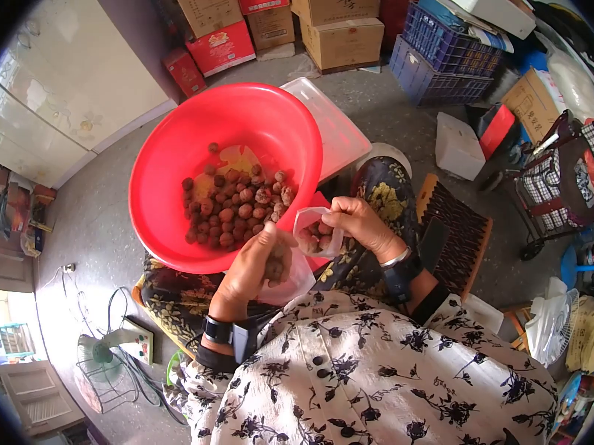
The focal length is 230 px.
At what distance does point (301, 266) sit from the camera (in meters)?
0.525

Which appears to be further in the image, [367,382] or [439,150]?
[439,150]

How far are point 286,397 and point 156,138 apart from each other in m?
0.650

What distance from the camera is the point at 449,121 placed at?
2.831 ft

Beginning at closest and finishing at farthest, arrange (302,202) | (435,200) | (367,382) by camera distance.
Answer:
(367,382), (302,202), (435,200)

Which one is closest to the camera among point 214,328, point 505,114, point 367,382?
point 367,382

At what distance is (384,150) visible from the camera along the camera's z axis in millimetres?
795

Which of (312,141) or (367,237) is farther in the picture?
(312,141)

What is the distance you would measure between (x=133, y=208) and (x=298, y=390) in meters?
0.537

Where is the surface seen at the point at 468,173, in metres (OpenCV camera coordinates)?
(0.731, -0.213, 0.762)

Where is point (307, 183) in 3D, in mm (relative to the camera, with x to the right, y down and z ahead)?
(19, -72, 418)

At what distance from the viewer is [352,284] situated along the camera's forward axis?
413 mm

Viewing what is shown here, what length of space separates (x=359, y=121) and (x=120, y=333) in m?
1.634

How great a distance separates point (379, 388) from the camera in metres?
0.178

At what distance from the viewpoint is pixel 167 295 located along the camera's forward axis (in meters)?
0.414

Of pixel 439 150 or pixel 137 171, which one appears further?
pixel 439 150

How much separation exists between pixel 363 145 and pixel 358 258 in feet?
1.207

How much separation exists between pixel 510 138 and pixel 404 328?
1.316m

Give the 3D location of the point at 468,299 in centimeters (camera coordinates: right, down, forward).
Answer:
(52.7, 23.8, 52.9)

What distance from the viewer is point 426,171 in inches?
33.52

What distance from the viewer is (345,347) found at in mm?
240

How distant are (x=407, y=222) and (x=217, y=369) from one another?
1.393ft

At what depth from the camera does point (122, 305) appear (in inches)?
36.09
